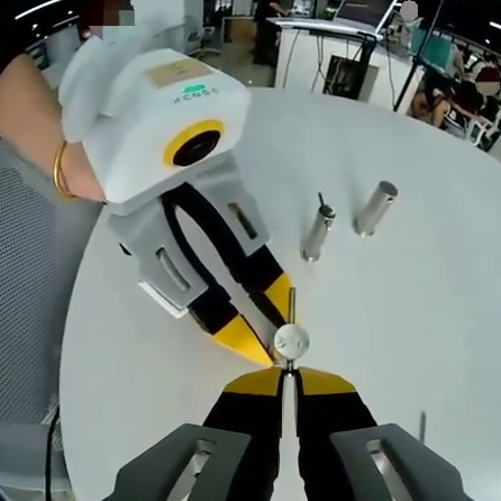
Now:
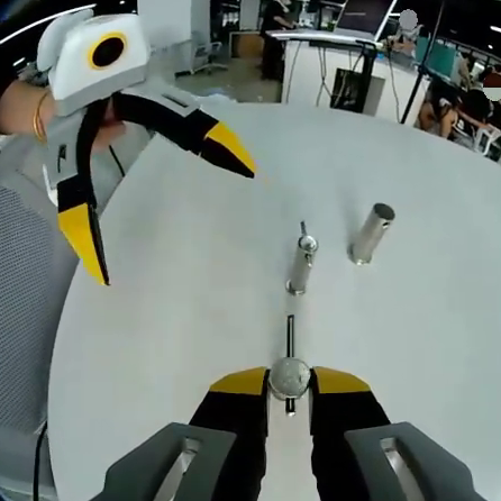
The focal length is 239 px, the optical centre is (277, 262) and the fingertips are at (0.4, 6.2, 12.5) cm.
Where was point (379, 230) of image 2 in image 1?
[384, 205]
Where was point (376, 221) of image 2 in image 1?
[382, 196]
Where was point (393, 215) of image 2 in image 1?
[396, 192]
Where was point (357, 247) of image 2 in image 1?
[362, 220]
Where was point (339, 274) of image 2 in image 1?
[345, 244]
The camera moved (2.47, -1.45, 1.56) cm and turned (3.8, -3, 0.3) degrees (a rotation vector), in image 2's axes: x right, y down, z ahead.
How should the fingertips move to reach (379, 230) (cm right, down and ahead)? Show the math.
Same point in image 1: (384, 205)
Lens distortion: too large to triangulate
Depth ≈ 17.9 cm
Right of the camera ≈ 8.3 cm
Down from the camera ≈ -2.6 cm
Offset = (right, down, depth) − fingertips = (8.3, -2.6, 17.9) − (0.4, 6.2, 12.5) = (7.9, -8.8, 5.4) cm
Between the fingers? no
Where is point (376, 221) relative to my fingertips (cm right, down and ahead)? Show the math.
Same point in image 1: (382, 196)
Lens distortion: too large to triangulate
Depth ≈ 17.4 cm
Right of the camera ≈ 7.8 cm
Down from the camera ≈ -3.2 cm
Offset = (right, down, depth) − fingertips = (7.8, -3.2, 17.4) − (0.4, 6.2, 12.5) = (7.4, -9.4, 4.9) cm
Between the fingers? no
